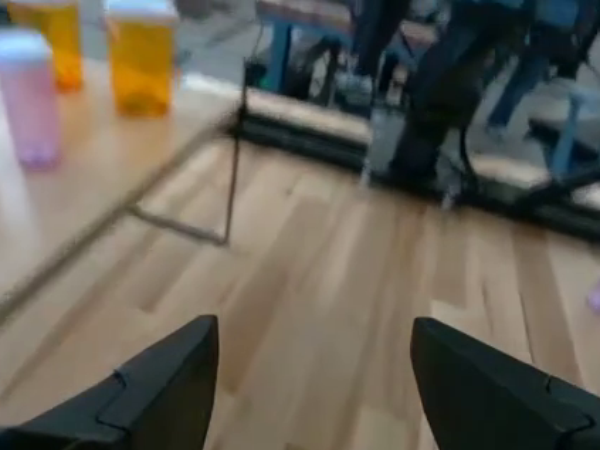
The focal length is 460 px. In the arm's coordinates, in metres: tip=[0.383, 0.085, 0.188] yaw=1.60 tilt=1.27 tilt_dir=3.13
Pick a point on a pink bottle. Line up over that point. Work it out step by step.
Pink bottle: pixel (19, 51)
Going straight down, the gripper lands: below the picture
Offset right in the picture ≈ -0.140 m
Offset up in the picture ≈ 0.160 m
Picture right, in the arm's axes = (cos(yaw), sin(yaw)) = (cos(1.60), sin(1.60)) = (-0.029, 1.000)
Picture up, in the arm's axes = (-sin(yaw), cos(yaw)) = (-1.000, -0.029)
Move = offset right × picture right + offset up × picture up = -0.140 × (-0.029, 1.000) + 0.160 × (-1.000, -0.029) = (-0.156, -0.145) m
Target = tip + move = (0.383, 0.085) + (-0.156, -0.145) = (0.227, -0.060) m
Length of the move = √((-0.156)² + (-0.145)²) = 0.213 m
Lined up to begin with (within 0.02 m)? 0.213 ≥ 0.02, so no
